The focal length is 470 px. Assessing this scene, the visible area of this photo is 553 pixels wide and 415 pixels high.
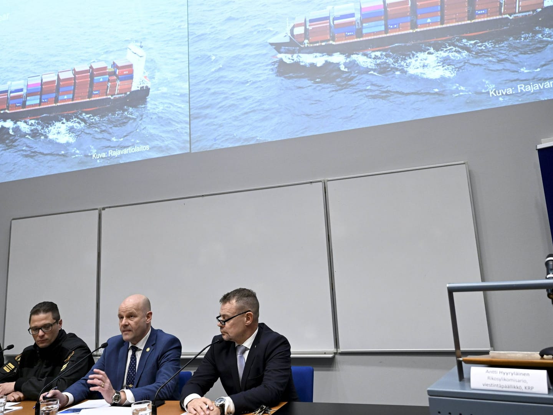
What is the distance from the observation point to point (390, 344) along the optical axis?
2967mm

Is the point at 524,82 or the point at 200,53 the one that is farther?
the point at 200,53

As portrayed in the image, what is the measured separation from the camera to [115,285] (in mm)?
3757

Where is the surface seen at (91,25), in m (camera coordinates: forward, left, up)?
(4.38, 1.70, 1.67)

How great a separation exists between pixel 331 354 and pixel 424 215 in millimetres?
1095

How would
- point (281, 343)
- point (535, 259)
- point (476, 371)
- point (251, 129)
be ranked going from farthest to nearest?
point (251, 129) → point (535, 259) → point (281, 343) → point (476, 371)

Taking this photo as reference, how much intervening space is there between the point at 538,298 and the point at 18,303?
398 cm

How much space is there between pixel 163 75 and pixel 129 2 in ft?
2.86

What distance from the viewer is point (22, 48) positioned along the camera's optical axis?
4621mm

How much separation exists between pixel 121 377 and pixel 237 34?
269 cm

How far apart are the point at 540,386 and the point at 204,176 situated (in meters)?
2.97

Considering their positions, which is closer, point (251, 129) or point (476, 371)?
point (476, 371)

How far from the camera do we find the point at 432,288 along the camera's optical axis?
292 centimetres

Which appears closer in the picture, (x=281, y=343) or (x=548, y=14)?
(x=281, y=343)

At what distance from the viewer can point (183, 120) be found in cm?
387

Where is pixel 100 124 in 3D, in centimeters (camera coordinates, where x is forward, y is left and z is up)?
(417, 154, 73)

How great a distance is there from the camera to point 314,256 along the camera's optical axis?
3.22 metres

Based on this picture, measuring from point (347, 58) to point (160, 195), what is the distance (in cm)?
181

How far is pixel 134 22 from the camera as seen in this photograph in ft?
13.8

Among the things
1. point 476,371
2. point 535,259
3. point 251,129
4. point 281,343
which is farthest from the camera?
point 251,129

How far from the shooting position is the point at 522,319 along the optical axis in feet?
9.00

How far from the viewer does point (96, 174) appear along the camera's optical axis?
13.3 feet

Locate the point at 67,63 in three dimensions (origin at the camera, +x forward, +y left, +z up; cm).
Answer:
(438, 193, 132)
